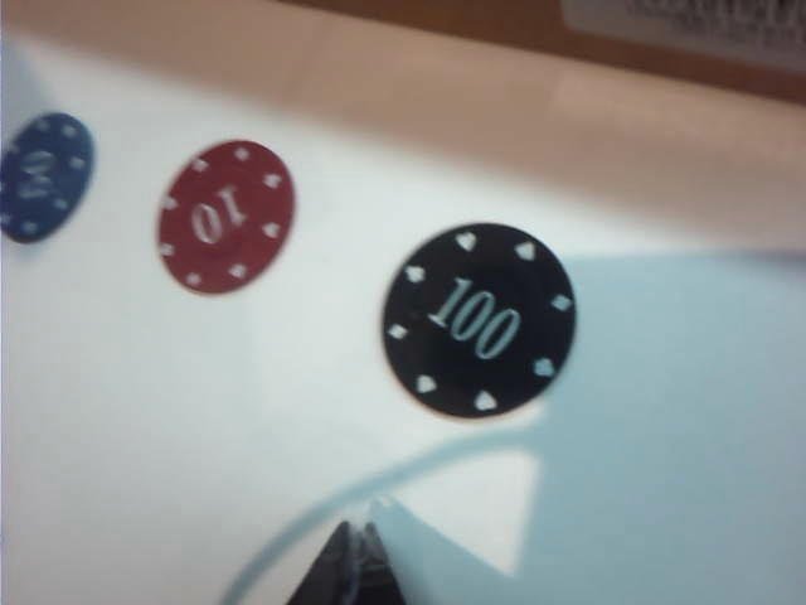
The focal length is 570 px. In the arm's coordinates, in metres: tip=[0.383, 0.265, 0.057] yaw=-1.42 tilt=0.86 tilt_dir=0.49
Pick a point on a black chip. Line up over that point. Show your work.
Black chip: pixel (480, 314)
Going straight down, the gripper lands at: (393, 514)
Offset right in the image ≈ 0.018 m
Offset up in the image ≈ 0.038 m
Image right, in the arm's axes = (cos(yaw), sin(yaw)) = (cos(-1.42), sin(-1.42)) = (0.150, -0.989)
Image up, in the arm's axes = (-sin(yaw), cos(yaw)) = (0.989, 0.150)
Move = offset right * image right + offset up * image up = 0.018 * (0.150, -0.989) + 0.038 * (0.989, 0.150) = (0.040, -0.012) m
Target = tip + move = (0.383, 0.265) + (0.040, -0.012) = (0.423, 0.253) m
Length of the move = sqrt(0.040^2 + (-0.012)^2) = 0.042 m
Lined up before moving (within 0.02 m)? 0.042 >= 0.02, so no
